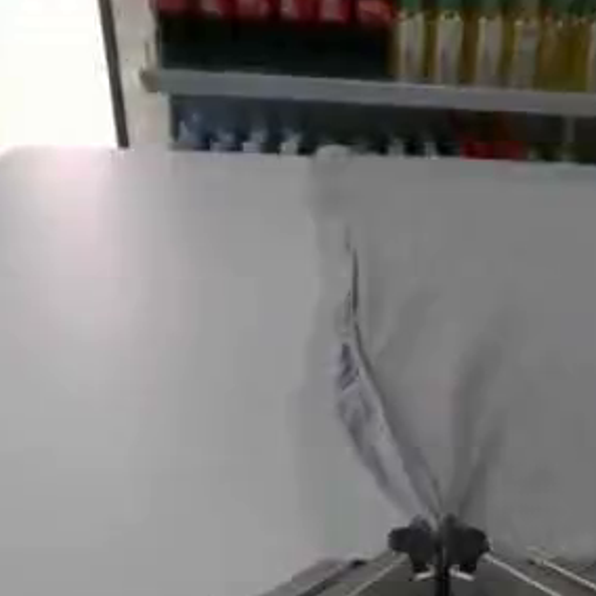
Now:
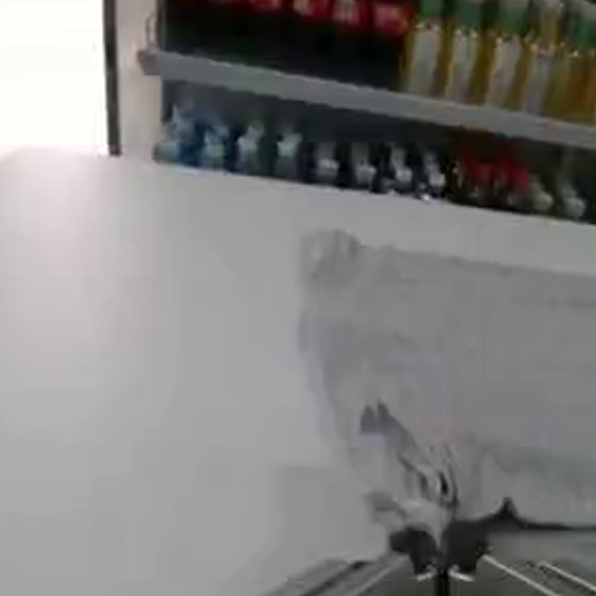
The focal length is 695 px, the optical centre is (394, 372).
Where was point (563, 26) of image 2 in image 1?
out of view
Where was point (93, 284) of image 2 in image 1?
[81, 244]
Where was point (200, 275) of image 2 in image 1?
[177, 231]
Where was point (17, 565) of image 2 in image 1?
[6, 438]
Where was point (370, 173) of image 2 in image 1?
hidden
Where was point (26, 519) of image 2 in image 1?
[14, 408]
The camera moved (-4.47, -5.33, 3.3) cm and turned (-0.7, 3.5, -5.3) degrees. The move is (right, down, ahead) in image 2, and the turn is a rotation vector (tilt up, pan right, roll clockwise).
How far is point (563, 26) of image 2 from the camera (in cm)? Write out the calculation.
Match in image 1: out of view, so can't triangulate
Depth ≈ 124.8 cm
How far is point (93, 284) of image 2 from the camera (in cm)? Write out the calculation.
Match in image 1: (81, 244)
Lens distortion: small
Without the rotation = (81, 244) rotated by (0.7, -3.5, 5.3) degrees = (42, 200)
Disparity in y = 200 − 284 = -84 px
Pixels from centre = 200 − 372 = -172 px
Depth = (focal length × move down − pixels from centre × move ahead) ÷ disparity = (695 × (-5.33) − (-172) × 3.3) ÷ (-84) = (-3704.35 − (-567.6)) ÷ (-84) = -3136.75 ÷ (-84) = 37.3 cm
